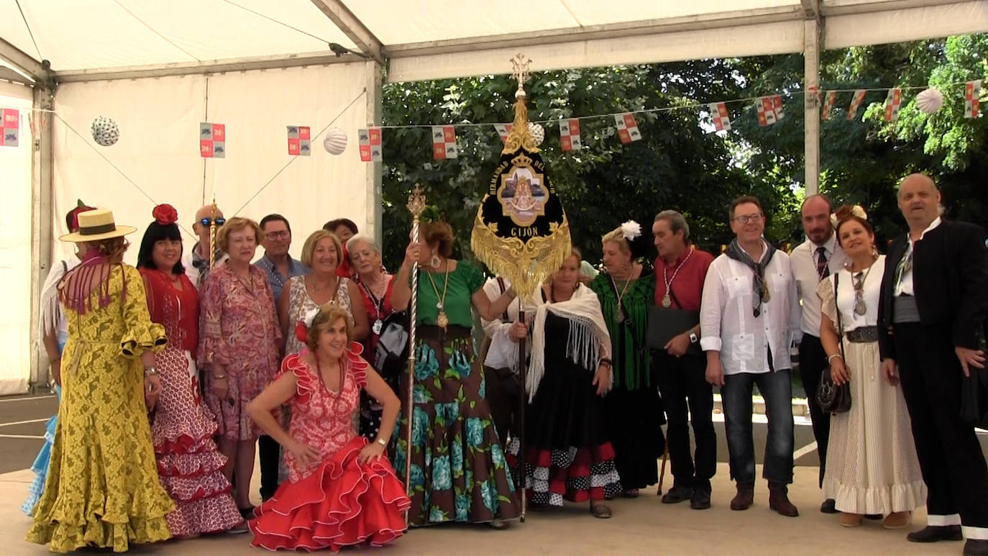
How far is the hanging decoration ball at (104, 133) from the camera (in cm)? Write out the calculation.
Endpoints: (104, 116), (104, 147)
Real size ~ 29.9 cm
Size in pixels = 147 - 116 = 31 px
Focal length ~ 1050 px
Depth = focal length * real size / size in pixels = 1050 * 29.9 / 31 = 1012.7 cm
